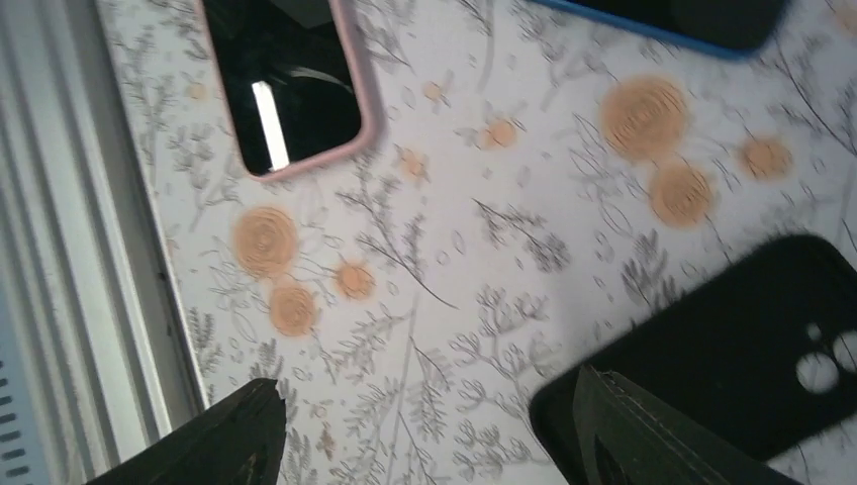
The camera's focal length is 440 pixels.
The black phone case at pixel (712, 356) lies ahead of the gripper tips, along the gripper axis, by 87 mm.
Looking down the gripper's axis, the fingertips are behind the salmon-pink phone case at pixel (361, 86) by 156 mm.
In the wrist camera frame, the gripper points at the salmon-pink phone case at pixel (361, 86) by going up.
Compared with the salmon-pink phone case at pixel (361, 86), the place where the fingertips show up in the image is lower.
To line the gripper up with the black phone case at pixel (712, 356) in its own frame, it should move 124 mm right and 57 mm down.
